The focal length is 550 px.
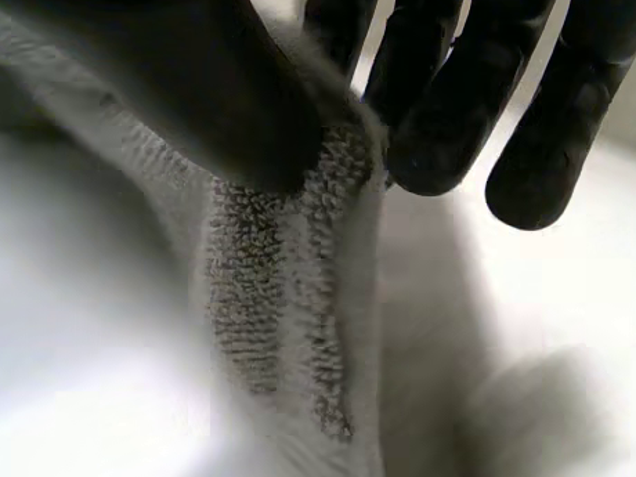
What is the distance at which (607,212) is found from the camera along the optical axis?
1.410ft

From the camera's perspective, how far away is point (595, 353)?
0.870 feet

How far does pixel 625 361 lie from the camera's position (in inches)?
10.32

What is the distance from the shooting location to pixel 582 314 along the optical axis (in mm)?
293

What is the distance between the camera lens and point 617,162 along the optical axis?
55.7cm

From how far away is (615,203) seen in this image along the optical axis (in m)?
0.449

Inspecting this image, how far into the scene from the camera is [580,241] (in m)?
0.373

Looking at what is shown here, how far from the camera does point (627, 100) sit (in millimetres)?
601
